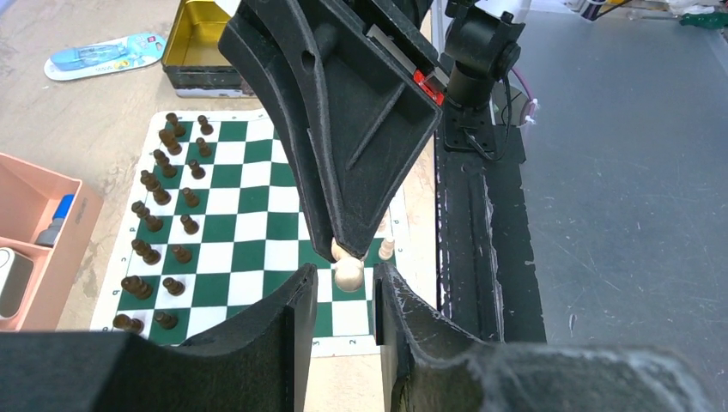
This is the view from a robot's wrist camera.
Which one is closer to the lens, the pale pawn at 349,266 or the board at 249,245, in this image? The pale pawn
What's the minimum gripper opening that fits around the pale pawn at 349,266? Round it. 1 centimetre
